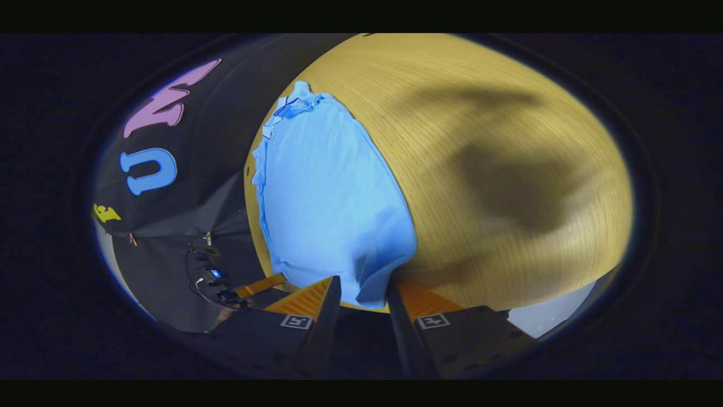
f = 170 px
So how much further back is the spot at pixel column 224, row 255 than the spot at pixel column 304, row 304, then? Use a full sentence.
Seen from the camera, the spot at pixel column 224, row 255 lies further off than the spot at pixel column 304, row 304 by about 743 millimetres.
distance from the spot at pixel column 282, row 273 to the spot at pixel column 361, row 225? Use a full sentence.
The distance separating the spot at pixel column 282, row 273 and the spot at pixel column 361, row 225 is roughly 288 millimetres.
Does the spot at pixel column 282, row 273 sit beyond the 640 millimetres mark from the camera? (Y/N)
N
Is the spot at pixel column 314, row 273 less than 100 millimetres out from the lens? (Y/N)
N
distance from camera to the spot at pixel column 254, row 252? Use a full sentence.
The camera is separated from the spot at pixel column 254, row 252 by 1065 millimetres.
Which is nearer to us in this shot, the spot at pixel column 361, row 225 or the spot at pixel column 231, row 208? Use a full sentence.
Checking the spot at pixel column 361, row 225 against the spot at pixel column 231, row 208, the one with less depth is the spot at pixel column 361, row 225.
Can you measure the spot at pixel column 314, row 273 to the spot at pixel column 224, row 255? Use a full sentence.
The direct distance between the spot at pixel column 314, row 273 and the spot at pixel column 224, row 255 works out to 1106 millimetres.
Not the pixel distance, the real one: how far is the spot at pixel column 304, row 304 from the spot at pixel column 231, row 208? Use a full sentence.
The actual distance between the spot at pixel column 304, row 304 and the spot at pixel column 231, row 208 is close to 975 millimetres.
